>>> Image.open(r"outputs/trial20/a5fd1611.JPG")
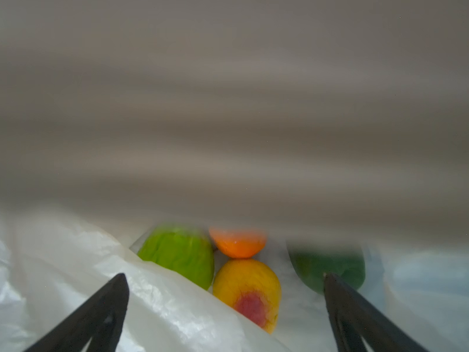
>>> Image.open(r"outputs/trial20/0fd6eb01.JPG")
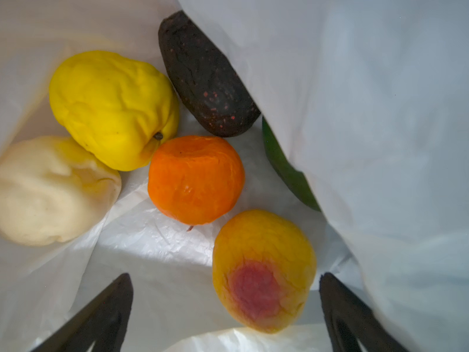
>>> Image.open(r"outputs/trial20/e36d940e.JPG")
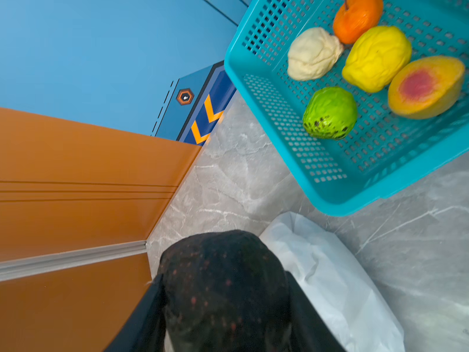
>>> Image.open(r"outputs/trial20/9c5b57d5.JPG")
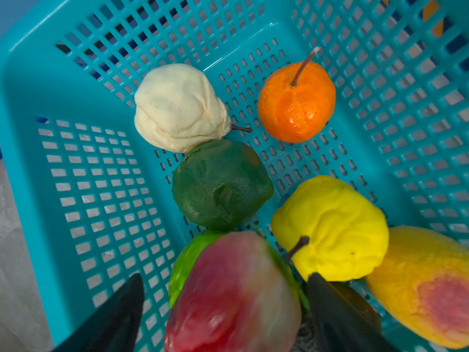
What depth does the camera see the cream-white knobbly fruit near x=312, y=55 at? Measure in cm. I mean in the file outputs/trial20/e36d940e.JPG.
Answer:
30.7
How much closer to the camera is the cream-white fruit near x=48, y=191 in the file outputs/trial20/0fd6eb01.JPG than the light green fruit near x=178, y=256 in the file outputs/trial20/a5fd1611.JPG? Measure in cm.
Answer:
9.0
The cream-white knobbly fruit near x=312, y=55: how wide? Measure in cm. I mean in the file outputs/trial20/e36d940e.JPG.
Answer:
7.4
